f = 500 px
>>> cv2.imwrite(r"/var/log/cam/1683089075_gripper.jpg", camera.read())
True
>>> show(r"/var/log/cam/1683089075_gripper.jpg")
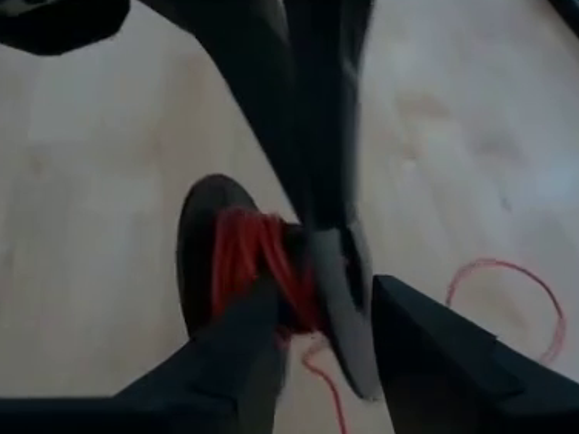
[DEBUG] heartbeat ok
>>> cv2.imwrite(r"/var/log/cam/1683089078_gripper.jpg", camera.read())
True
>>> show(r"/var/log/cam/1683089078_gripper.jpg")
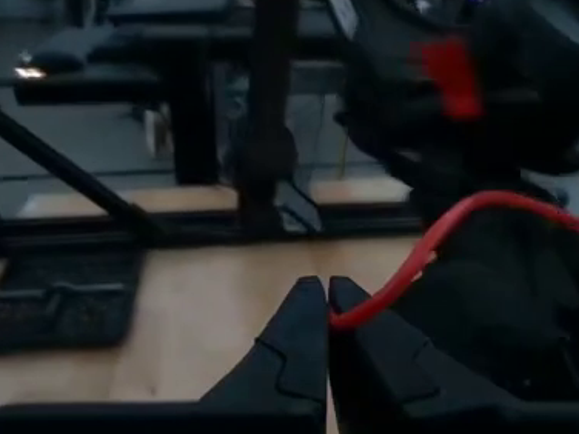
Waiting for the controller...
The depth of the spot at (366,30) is 29.8 centimeters.
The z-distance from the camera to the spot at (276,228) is 68.4 centimeters.
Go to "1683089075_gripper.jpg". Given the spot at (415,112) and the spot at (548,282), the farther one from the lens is the spot at (415,112).
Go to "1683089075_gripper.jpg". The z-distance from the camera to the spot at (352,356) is 12.4 centimeters.
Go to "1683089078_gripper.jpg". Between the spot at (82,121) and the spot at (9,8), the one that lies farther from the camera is the spot at (9,8).
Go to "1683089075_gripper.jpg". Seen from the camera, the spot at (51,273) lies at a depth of 26.2 centimeters.
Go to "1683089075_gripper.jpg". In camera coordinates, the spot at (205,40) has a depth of 12.1 centimeters.
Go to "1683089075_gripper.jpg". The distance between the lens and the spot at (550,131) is 39.2 centimeters.
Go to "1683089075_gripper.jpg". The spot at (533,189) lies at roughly 35.1 centimeters from the camera.
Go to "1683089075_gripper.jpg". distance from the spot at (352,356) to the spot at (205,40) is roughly 8.5 centimeters
